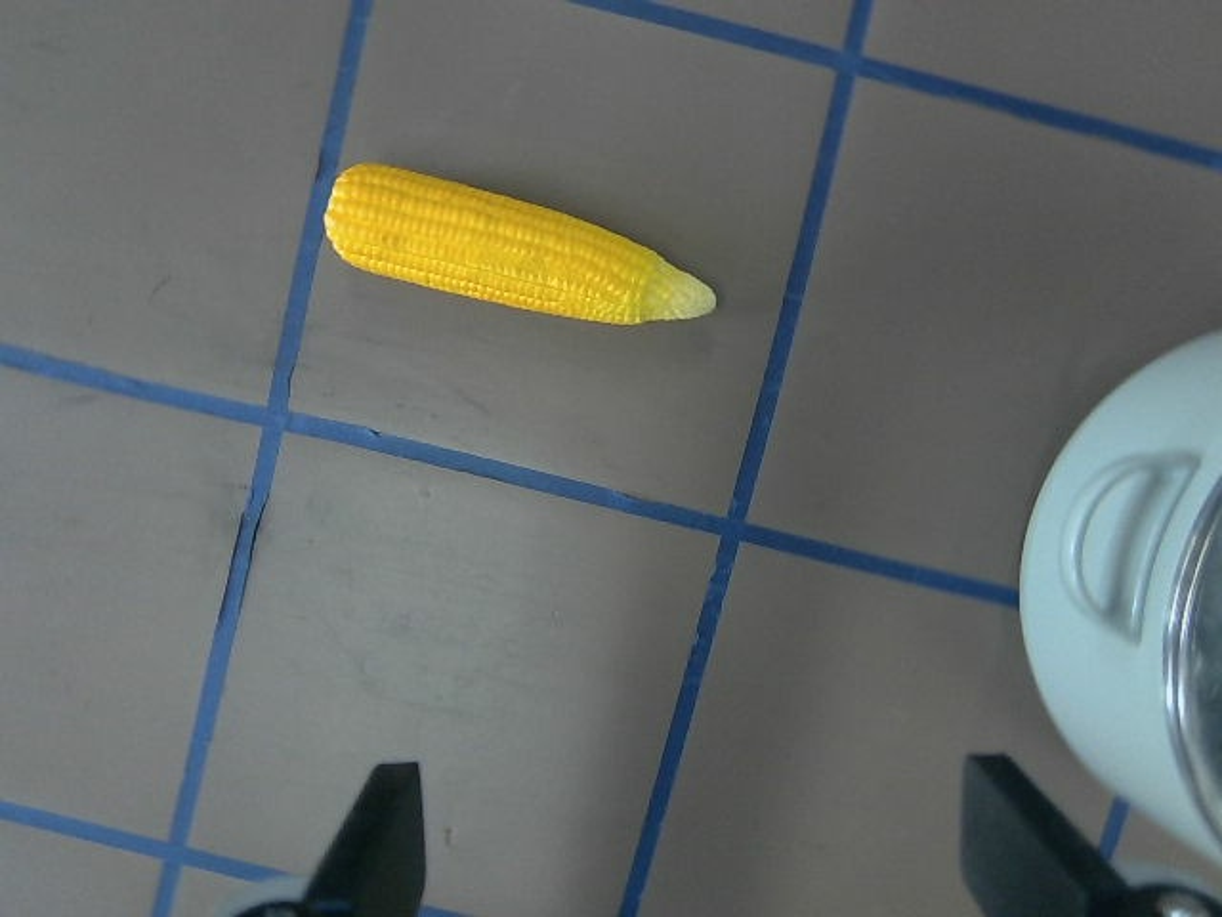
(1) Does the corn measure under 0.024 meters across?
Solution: no
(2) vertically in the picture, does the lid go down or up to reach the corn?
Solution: up
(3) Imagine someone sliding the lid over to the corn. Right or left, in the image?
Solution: left
